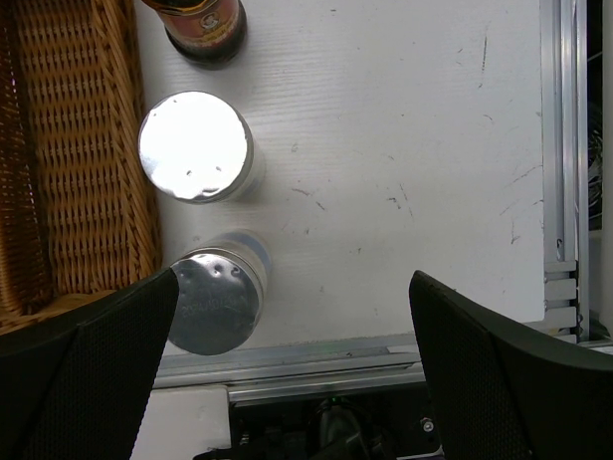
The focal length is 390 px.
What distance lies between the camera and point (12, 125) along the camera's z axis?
1.002 ft

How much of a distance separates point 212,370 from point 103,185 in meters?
0.19

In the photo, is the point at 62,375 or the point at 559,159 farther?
the point at 559,159

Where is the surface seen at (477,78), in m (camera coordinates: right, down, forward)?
(0.156, -0.139, 0.355)

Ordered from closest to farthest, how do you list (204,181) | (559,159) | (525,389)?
(525,389) → (204,181) → (559,159)

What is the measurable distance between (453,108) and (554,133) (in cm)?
11.0

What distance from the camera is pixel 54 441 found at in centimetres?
7.9

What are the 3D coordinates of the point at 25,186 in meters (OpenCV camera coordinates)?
(-0.227, -0.035, 0.313)

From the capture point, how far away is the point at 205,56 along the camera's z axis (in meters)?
0.32

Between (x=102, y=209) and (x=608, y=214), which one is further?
(x=608, y=214)

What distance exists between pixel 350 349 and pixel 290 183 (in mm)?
168

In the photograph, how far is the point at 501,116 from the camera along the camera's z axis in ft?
1.18

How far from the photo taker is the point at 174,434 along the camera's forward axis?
357mm

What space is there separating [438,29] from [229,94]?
0.643ft

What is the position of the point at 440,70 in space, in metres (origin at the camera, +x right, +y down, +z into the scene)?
(0.121, -0.145, 0.352)

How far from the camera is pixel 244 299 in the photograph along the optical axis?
8.10 inches

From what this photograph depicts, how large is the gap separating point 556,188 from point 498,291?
0.12 m

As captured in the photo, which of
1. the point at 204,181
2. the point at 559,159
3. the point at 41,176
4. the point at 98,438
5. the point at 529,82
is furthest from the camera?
the point at 559,159

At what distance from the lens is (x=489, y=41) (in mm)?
353

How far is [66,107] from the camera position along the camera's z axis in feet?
1.08

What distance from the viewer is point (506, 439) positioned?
3.00 inches

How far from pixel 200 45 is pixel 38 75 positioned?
14.7 centimetres

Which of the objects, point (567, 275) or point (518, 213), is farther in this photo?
point (567, 275)
